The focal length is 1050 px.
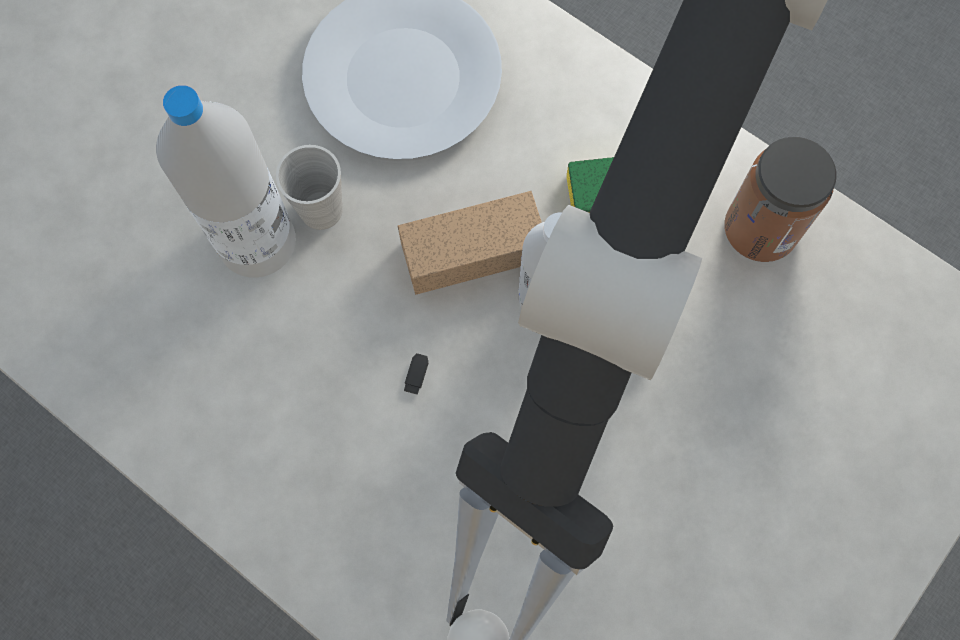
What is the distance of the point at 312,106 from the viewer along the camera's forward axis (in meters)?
1.209

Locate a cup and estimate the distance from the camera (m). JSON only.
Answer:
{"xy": [312, 183], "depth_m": 1.178}

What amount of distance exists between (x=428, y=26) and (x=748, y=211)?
0.449 meters

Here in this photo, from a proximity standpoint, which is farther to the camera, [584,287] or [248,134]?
[248,134]

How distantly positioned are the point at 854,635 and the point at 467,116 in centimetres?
69.2

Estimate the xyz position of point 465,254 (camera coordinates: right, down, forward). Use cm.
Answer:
(-1.5, -7.0, 112.1)

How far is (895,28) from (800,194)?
1240 millimetres

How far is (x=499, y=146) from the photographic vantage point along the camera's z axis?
1.218m

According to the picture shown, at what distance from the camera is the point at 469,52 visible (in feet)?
4.084

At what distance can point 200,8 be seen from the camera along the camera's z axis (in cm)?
127.6

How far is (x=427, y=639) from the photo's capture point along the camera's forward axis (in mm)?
1050

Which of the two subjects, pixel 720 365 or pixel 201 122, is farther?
pixel 720 365

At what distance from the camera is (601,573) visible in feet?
3.507

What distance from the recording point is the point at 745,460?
1.104 meters

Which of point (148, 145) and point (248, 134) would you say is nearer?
point (248, 134)

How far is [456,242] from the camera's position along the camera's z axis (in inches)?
44.29

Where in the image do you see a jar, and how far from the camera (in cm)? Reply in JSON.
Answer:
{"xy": [780, 198], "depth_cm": 103.5}

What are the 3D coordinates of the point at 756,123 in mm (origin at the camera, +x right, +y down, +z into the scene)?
(529, -376, 2012)

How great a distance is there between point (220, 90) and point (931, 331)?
0.852m
